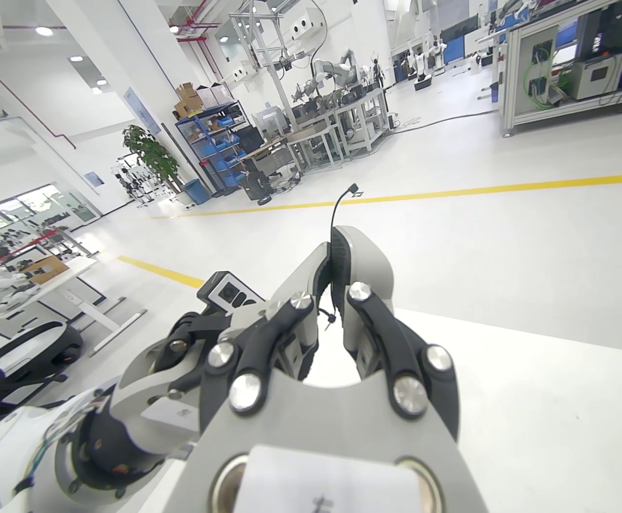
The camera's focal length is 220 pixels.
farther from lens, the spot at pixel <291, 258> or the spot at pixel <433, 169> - The spot at pixel <433, 169>.
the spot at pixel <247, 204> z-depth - 4.03 meters.
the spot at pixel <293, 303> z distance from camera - 0.09 meters.
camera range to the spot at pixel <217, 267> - 2.45 meters.
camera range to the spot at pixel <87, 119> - 5.34 meters.
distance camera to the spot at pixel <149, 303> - 2.32 meters.
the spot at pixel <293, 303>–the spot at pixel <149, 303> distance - 3.02 meters.
